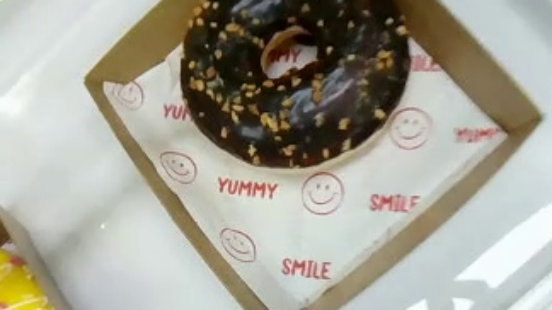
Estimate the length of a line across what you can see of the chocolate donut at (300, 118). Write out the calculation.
Actual span: about 8.8 cm
Opposite edges: (183, 60), (408, 60)
Span in pixels = 408 - 183 = 225 px
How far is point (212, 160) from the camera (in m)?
0.264
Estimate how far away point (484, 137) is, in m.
0.246
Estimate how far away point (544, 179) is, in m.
0.241
